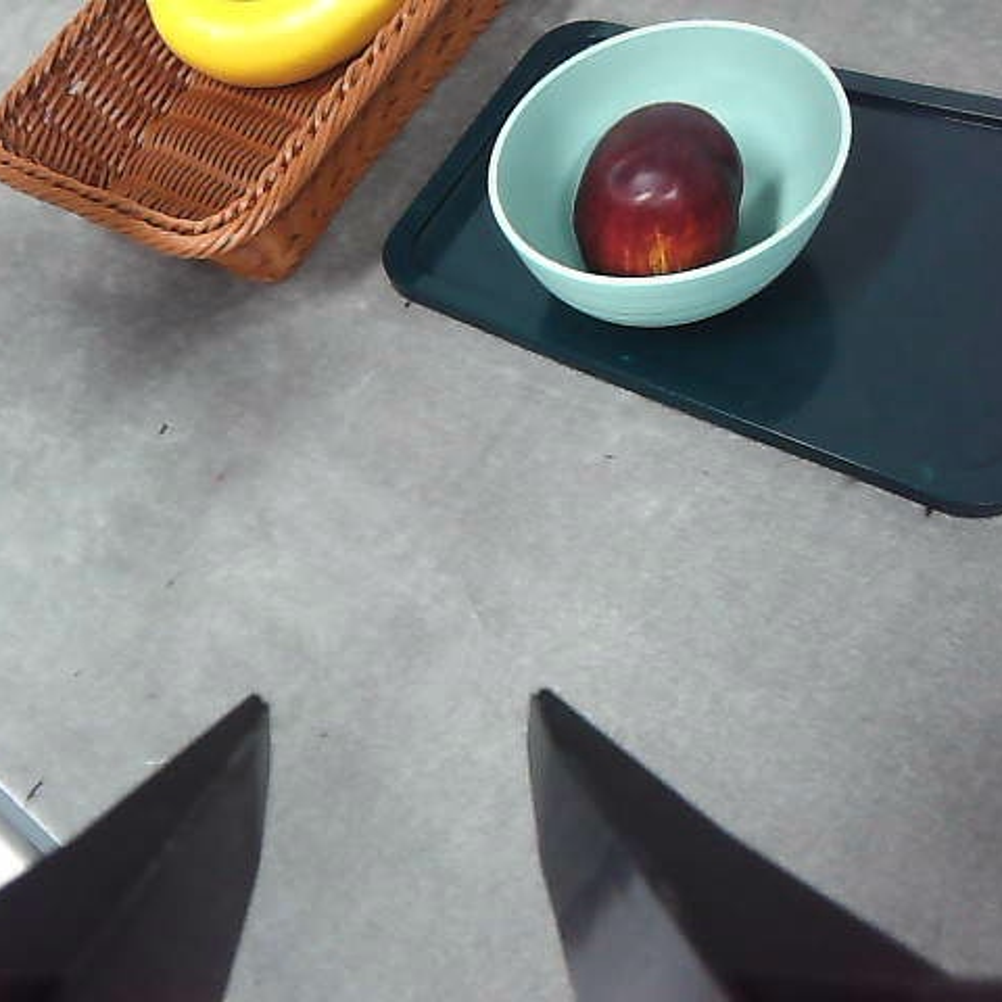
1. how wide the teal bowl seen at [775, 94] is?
About 121 millimetres.
